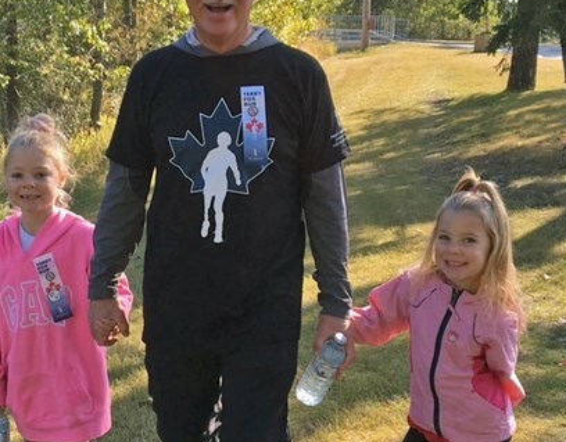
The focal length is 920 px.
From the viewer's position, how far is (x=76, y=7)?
45.6ft

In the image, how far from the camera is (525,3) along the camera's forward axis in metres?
11.5

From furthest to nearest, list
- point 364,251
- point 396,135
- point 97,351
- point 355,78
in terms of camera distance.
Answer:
point 355,78 > point 396,135 > point 364,251 > point 97,351

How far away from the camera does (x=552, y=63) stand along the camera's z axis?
29.5m

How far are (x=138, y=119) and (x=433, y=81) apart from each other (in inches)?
1000

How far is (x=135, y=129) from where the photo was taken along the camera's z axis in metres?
2.81

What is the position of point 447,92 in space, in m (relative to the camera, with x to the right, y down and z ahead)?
(4.27, -3.36, 24.26)

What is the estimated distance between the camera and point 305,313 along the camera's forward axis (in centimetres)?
685

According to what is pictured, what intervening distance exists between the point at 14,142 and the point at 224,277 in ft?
3.64

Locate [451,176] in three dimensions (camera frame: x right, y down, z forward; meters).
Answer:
(2.33, -0.61, 12.91)

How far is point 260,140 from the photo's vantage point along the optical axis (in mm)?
2647

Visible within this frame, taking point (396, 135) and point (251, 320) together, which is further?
point (396, 135)

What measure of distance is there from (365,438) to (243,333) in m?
2.12

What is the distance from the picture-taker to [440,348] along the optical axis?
2918 mm

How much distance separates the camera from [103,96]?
17658 mm

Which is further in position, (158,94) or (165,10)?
(165,10)

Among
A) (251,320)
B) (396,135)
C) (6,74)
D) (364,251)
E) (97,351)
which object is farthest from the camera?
(396,135)

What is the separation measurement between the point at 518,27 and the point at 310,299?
602 centimetres

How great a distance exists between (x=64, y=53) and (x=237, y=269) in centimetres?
1196

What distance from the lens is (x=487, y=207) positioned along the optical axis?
9.58ft

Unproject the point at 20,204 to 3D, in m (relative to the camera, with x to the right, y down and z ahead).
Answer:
(-0.94, -0.06, 3.23)

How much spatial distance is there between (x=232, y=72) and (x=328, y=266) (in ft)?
2.16

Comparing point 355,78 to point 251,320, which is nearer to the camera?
point 251,320
